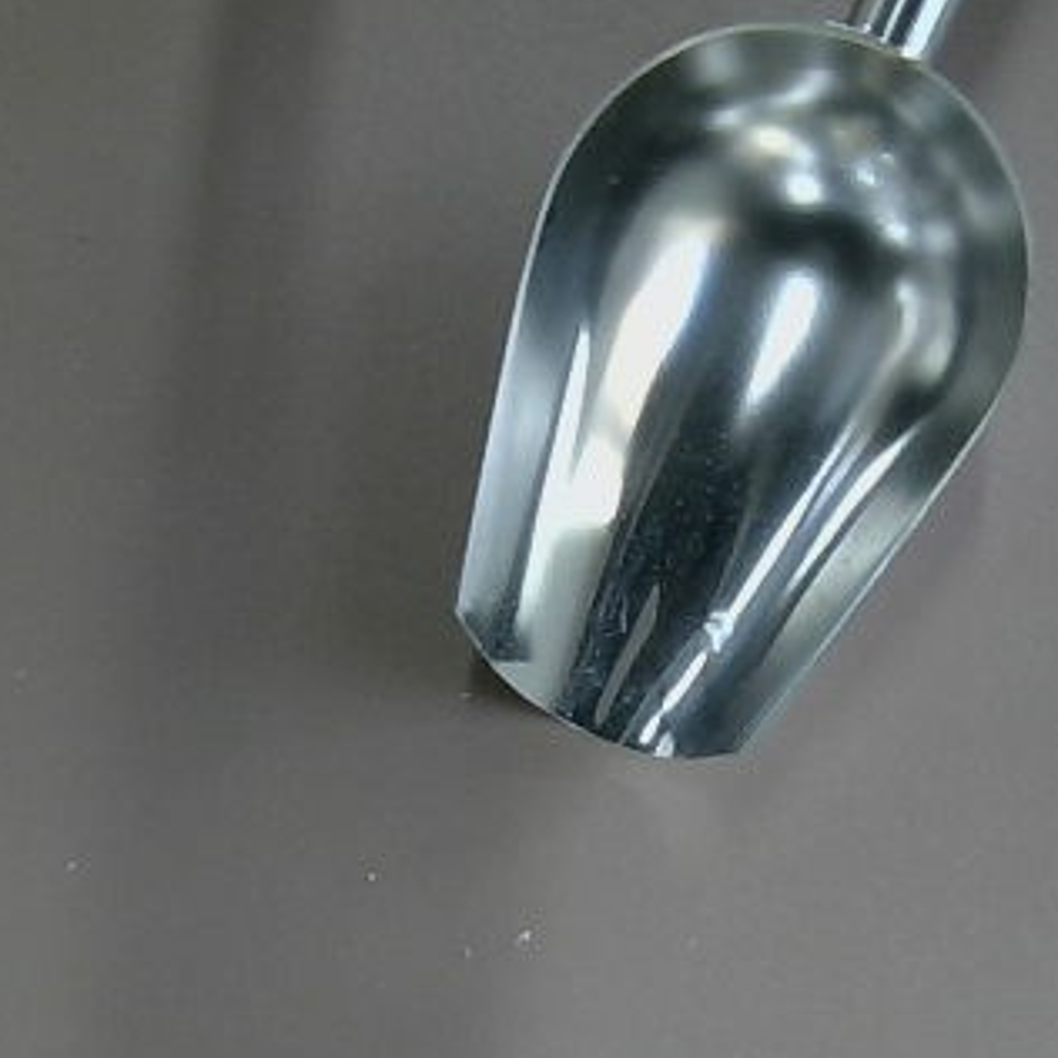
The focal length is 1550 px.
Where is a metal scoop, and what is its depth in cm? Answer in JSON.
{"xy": [765, 333], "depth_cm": 30.6}
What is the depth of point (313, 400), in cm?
33.9
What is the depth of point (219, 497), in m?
0.339
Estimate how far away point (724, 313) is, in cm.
30.6
